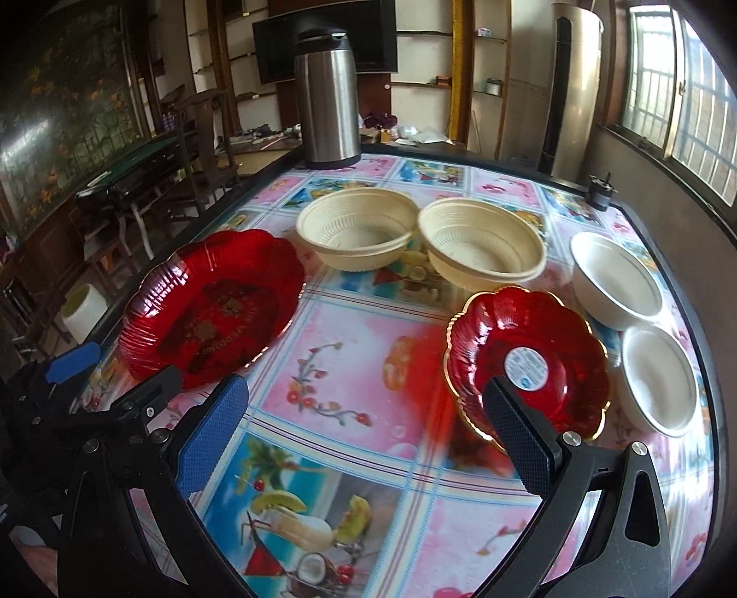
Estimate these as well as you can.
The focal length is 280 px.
(1) Distance between the spot at pixel (364, 497) and the spot at pixel (235, 135) please
1: 1.598 m
2: 3.140 m
Solution: 2
(2) the depth at the spot at pixel (364, 497)?
1: 0.159 m
2: 0.082 m
3: 0.308 m
4: 0.042 m
Solution: 1
(3) hey which is further back, the spot at pixel (340, 128) or the spot at pixel (235, 135)
1: the spot at pixel (235, 135)
2: the spot at pixel (340, 128)
Solution: 1
(4) the depth at the spot at pixel (158, 147)?
1: 1.707 m
2: 1.201 m
3: 3.449 m
4: 2.426 m
Solution: 2
(5) how much further is the spot at pixel (353, 162) than the spot at pixel (458, 290) from the cam
1: 0.426 m
2: 0.259 m
Solution: 2
(6) Estimate the distance between the camera and the spot at pixel (268, 460).
1: 0.087 m
2: 0.043 m
3: 0.177 m
Solution: 3
(7) Length of the straight line joining the spot at pixel (458, 290) and the spot at pixel (268, 460)?
1: 0.237 m
2: 0.144 m
3: 0.389 m
Solution: 1
